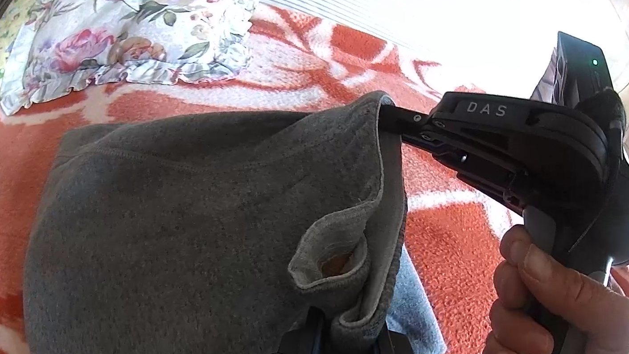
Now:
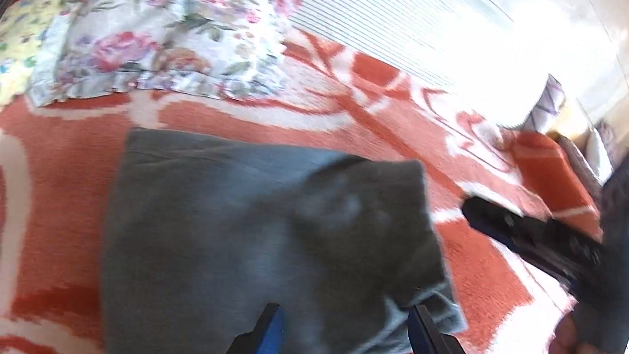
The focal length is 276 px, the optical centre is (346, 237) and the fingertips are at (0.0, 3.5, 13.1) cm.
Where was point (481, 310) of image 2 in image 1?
[474, 317]
